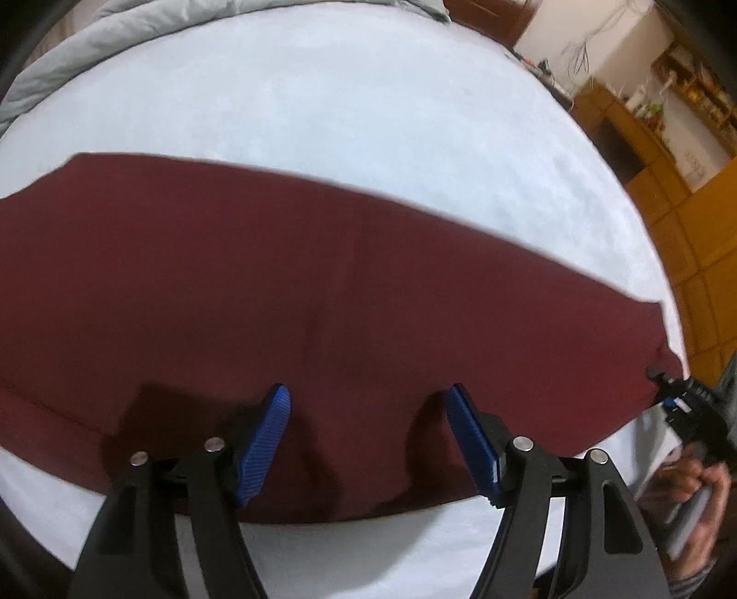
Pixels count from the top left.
How far from the camera would you say pixel (292, 93) is? Tell me briefly. Answer: About 8.3 inches from the camera.
For this photo, is pixel (361, 334) or pixel (212, 466) closer to the camera? Tell me briefly. Answer: Pixel (212, 466), by the look of it.
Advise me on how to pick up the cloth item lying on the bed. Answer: Pinch an edge and lift gently.
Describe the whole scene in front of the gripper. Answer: A dark red garment is laid out across a bed with a pale, bluish-white cover. A hand at the right edge holds another gripping device by the garment's end, and the black jaws of the camera's own gripper, with blue pads, show at the bottom. Wooden furniture and some clutter are visible in the background at the upper right.
Depth-wise, which is further back, pixel (279, 125) or pixel (180, 517)? Answer in a sentence. Answer: It's pixel (279, 125).
Which one is less deep in the scene, the pale blue bed cover at (368, 115) or the dark red pants at (322, 295)? Answer in a sentence. Answer: The dark red pants are nearer the lens.
